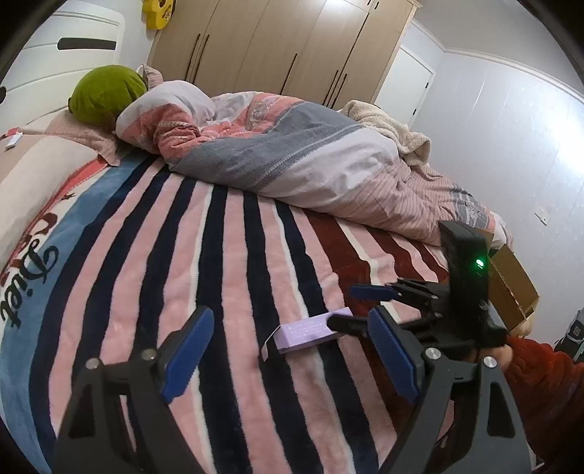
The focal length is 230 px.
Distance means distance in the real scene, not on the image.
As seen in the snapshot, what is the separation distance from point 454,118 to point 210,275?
3.007 metres

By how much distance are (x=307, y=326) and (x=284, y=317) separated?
52 millimetres

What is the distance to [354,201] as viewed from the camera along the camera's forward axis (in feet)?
1.532

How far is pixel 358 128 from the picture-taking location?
0.561m

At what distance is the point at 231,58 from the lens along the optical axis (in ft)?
4.331

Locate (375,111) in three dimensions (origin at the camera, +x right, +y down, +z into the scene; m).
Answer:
(0.348, -0.559, 0.751)

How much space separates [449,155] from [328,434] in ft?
9.278

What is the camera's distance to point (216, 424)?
0.145m

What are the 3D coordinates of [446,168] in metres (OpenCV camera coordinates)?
(1.801, -0.899, 2.015)

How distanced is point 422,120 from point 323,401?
3329 millimetres

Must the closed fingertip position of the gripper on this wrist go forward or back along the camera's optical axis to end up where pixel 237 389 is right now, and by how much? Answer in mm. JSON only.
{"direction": "forward", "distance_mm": 48}

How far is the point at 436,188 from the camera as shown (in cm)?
75.7

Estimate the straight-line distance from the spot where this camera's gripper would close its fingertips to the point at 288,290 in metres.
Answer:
0.168

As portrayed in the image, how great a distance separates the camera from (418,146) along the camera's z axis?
0.783m

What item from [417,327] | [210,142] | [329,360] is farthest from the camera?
[210,142]

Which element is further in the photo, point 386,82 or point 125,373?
point 386,82

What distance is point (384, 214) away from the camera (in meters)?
0.486

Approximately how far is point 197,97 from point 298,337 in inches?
23.58

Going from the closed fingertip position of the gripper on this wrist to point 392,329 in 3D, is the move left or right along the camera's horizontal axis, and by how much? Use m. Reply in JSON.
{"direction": "right", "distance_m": 0.047}

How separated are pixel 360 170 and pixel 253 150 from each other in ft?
0.809

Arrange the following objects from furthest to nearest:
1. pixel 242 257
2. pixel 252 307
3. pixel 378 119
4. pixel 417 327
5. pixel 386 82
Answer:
pixel 386 82, pixel 378 119, pixel 242 257, pixel 252 307, pixel 417 327

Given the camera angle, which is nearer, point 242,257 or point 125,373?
point 125,373

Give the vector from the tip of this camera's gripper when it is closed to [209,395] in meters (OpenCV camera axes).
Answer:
(-0.076, 0.103, 0.034)

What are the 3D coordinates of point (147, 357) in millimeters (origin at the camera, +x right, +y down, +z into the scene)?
(-56, 43, 66)

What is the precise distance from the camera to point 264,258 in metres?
0.329

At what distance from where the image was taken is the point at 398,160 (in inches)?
27.04

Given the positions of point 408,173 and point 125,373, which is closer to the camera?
point 125,373
